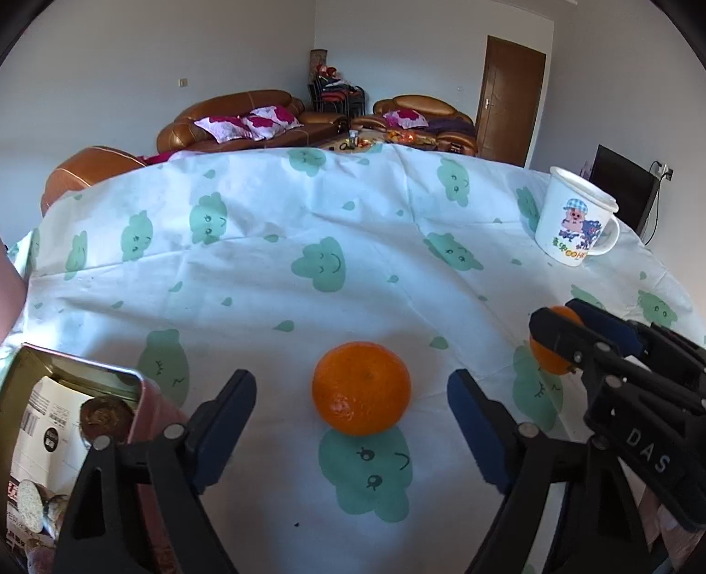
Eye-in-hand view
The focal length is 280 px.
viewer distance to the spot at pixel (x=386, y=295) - 20.7 centimeters
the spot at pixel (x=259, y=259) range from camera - 23.3 centimeters
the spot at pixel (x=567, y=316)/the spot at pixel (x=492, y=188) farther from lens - the spot at pixel (x=492, y=188)
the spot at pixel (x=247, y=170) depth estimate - 27.1 centimeters
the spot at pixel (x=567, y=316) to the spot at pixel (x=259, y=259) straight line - 22.9 centimeters
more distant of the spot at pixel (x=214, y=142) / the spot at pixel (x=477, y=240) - the spot at pixel (x=214, y=142)
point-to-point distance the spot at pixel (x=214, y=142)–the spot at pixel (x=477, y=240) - 226.2 centimeters
